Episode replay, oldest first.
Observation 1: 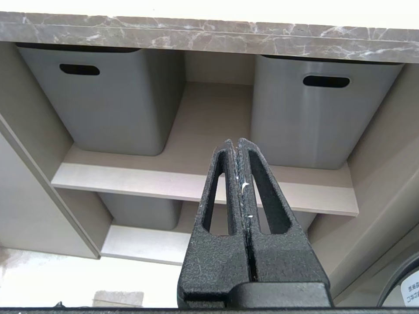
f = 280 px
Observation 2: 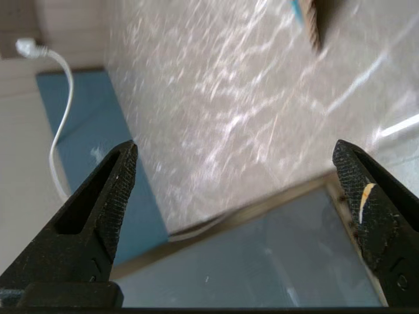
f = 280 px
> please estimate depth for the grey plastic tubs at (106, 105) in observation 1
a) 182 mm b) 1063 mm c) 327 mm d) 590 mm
d
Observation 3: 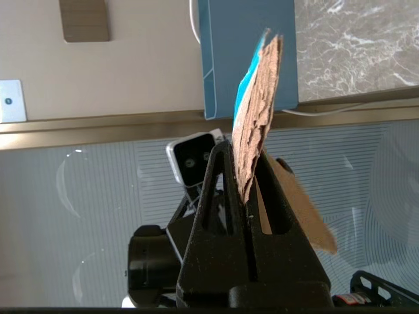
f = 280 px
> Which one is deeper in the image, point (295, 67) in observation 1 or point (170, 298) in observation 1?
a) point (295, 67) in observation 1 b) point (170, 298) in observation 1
b
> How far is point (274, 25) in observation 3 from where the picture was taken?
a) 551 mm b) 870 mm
a
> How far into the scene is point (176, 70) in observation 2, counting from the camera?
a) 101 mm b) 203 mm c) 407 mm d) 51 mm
c
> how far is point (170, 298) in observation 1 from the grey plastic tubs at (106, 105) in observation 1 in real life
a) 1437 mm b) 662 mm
b
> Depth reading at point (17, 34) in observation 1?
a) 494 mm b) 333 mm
b
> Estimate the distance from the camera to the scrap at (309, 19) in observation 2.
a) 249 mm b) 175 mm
b
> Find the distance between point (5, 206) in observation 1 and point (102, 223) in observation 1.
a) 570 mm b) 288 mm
b
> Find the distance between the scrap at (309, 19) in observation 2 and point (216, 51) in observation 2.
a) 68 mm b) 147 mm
b
